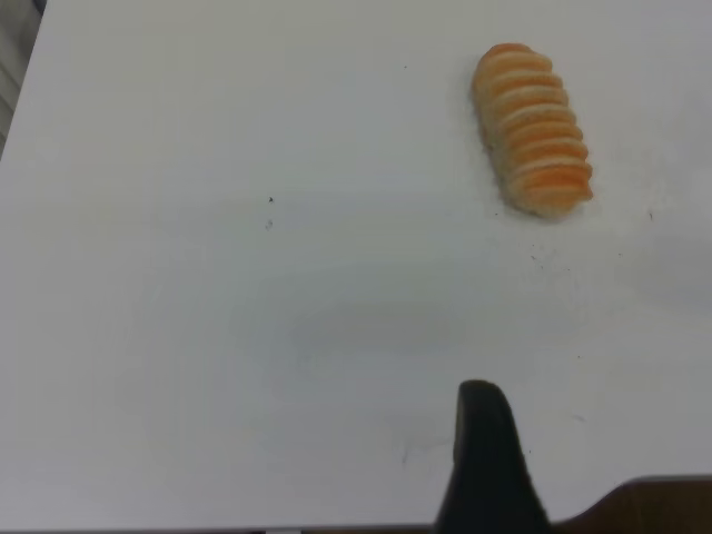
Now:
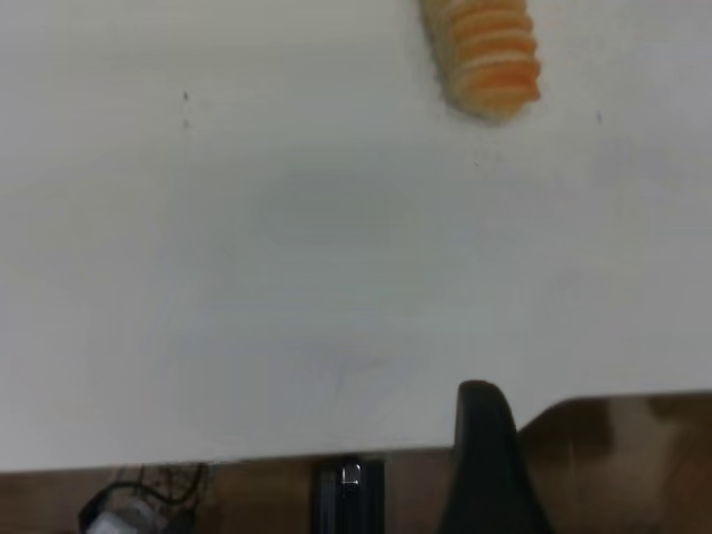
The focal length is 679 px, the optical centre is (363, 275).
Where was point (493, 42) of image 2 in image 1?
[546, 148]
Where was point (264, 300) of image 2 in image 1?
[334, 378]
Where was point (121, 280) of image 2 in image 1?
[205, 357]
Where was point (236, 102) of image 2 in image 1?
[314, 204]
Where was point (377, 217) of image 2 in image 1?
[441, 303]
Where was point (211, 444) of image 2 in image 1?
[280, 515]
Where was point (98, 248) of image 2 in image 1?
[186, 328]
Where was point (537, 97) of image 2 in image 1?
[590, 196]
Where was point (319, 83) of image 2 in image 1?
[388, 188]
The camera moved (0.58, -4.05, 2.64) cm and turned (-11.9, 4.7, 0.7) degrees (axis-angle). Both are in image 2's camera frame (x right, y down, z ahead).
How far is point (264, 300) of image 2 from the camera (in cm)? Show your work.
In image 1: (334, 378)
Lens distortion: small
Without the rotation = (334, 378) rotated by (11.9, -4.7, -0.7) degrees = (279, 237)
Parallax in y = 237 - 300 = -63 px
Pixels from centre = 237 - 275 = -38 px
Depth = (focal length × move down - pixels from centre × move ahead) / parallax = (679 × (-4.05) - (-38) × 2.64) / (-63) = (-2749.95 - (-100.32)) / (-63) = -2649.63 / (-63) = 42.1 cm
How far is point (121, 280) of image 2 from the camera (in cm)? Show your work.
In image 1: (205, 357)
Lens distortion: small
Without the rotation = (205, 357) rotated by (11.9, -4.7, -0.7) degrees = (146, 218)
Parallax in y = 218 - 280 = -62 px
Pixels from centre = 218 - 275 = -57 px
Depth = (focal length × move down - pixels from centre × move ahead) / parallax = (679 × (-4.05) - (-57) × 2.64) / (-62) = (-2749.95 - (-150.48)) / (-62) = -2599.47 / (-62) = 41.9 cm
